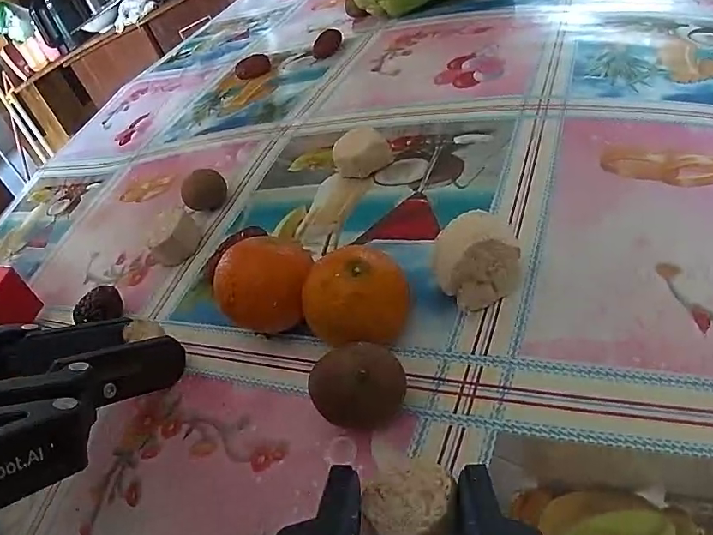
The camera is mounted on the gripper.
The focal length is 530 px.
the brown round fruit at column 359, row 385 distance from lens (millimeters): 137
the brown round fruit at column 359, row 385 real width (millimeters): 27
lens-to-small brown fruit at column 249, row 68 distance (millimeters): 351
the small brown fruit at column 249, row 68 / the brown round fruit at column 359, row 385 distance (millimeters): 327
